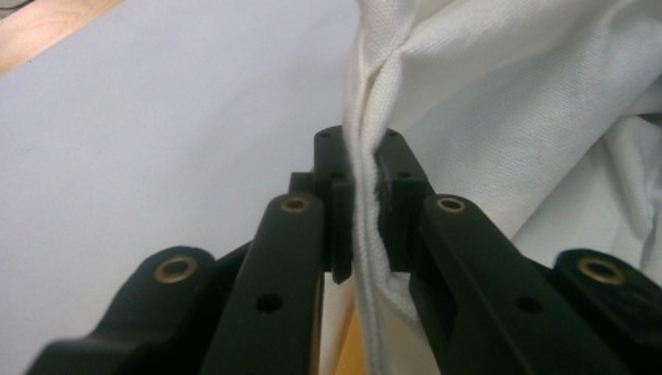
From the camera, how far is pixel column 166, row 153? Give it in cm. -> Pixel column 166, row 153 has a depth from the camera of 19.2cm.
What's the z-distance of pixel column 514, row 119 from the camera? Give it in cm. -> The estimated depth of pixel column 514, row 119 from the camera is 13.5cm.
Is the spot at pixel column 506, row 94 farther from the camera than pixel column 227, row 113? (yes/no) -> no
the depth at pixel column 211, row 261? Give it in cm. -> The distance from the camera to pixel column 211, row 261 comes out to 6.7cm.
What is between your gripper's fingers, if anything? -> A fold of white fabric
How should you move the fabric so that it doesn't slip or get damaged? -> Keep a firm grip on the fold and lift it slowly, without tugging if it catches.
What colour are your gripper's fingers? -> Black
